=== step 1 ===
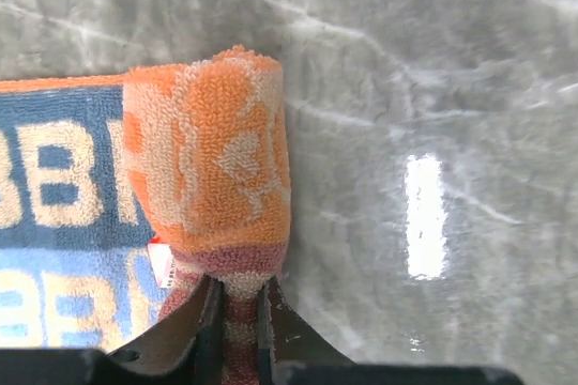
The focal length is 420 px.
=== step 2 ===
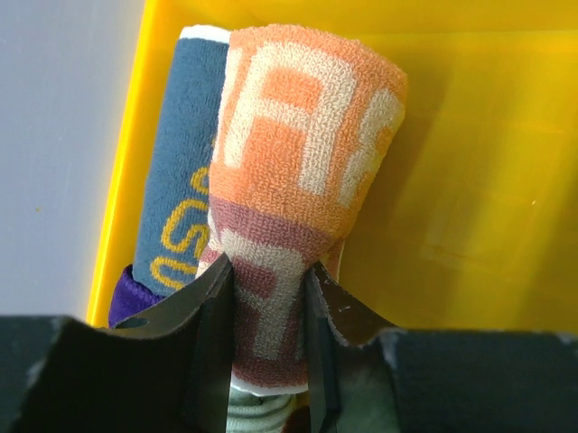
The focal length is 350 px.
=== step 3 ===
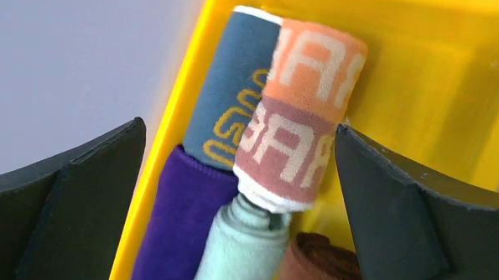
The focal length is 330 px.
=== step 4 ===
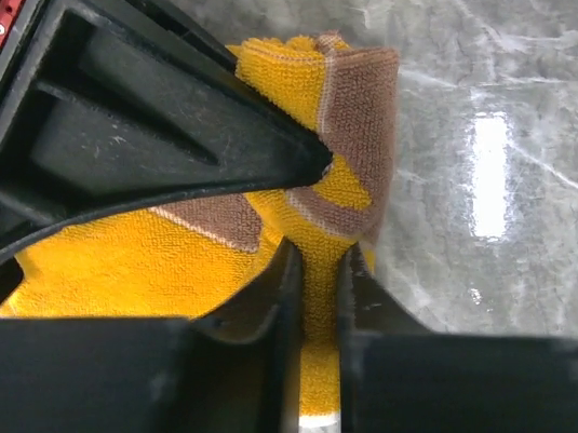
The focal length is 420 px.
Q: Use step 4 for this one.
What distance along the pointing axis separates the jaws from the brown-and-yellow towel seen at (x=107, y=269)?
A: 0.8 centimeters
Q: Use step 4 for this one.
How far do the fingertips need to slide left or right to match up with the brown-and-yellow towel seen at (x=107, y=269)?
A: Left 9.7 centimeters
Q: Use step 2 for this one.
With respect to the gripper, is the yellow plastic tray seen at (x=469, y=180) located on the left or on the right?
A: Right
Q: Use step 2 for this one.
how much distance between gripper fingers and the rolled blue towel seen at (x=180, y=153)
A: 7.1 centimeters
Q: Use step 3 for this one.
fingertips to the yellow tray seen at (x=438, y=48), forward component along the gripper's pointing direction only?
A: 9.2 centimeters
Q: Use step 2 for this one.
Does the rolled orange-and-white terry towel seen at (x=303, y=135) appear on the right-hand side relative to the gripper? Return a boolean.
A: True
